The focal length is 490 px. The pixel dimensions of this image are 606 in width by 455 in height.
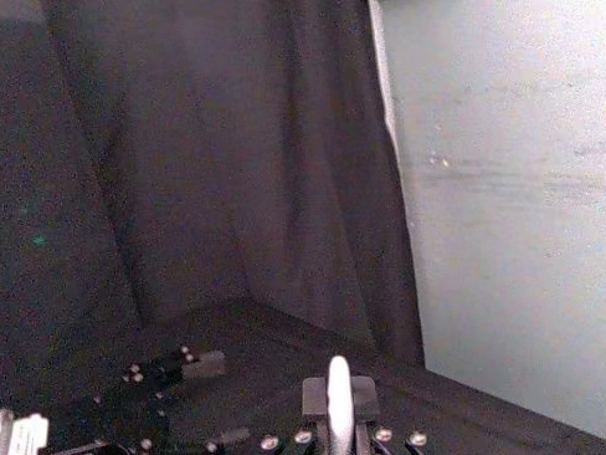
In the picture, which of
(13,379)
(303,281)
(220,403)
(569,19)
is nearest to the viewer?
(220,403)

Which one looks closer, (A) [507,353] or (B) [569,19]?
(B) [569,19]

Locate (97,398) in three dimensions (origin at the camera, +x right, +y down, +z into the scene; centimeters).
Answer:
(-14.9, 12.4, 35.9)

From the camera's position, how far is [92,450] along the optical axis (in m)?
0.326

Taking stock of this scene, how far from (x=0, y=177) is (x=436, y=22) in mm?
677

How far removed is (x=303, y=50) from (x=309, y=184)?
232 mm

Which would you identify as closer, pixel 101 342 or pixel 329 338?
pixel 329 338

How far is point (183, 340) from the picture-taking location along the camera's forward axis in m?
0.739

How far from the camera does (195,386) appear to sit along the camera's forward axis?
2.003ft

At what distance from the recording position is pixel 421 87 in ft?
2.646

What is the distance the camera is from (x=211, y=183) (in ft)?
2.705

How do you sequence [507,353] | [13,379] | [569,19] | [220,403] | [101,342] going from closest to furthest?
1. [220,403]
2. [569,19]
3. [13,379]
4. [101,342]
5. [507,353]

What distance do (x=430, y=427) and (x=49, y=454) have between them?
0.319 m

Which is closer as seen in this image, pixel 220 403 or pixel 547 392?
pixel 220 403

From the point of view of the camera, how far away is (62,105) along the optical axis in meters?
0.688

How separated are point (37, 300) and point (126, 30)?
41.8 centimetres

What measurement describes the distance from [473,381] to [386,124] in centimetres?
49.1

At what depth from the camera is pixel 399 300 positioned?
90.6 cm

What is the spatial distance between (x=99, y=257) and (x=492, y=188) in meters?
0.618

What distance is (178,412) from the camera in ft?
1.843

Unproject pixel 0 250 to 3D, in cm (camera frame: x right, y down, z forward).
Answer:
(-42.0, 3.2, 67.7)

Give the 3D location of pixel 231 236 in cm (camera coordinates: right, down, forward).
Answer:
(-12.5, 1.6, 86.1)

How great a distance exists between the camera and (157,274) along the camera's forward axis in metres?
0.810
